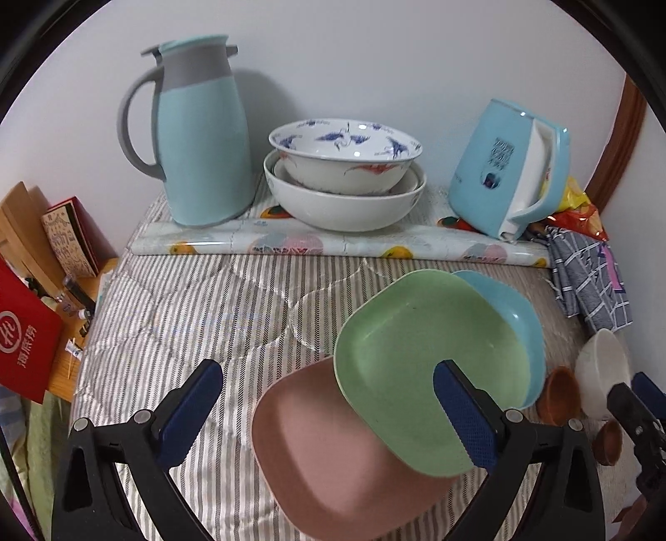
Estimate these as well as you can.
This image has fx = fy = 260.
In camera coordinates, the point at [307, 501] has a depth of 0.140 metres.
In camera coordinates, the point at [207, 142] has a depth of 0.222 metres.
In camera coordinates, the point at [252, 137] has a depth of 0.339 metres.
